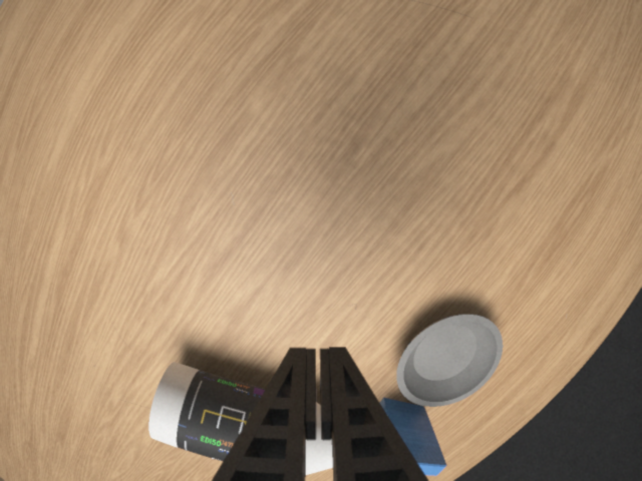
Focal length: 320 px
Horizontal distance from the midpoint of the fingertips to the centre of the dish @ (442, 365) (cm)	9.0
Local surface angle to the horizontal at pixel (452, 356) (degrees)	0
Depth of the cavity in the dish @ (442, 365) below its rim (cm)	1.1
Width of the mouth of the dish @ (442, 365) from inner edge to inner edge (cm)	5.6
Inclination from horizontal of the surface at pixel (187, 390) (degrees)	72
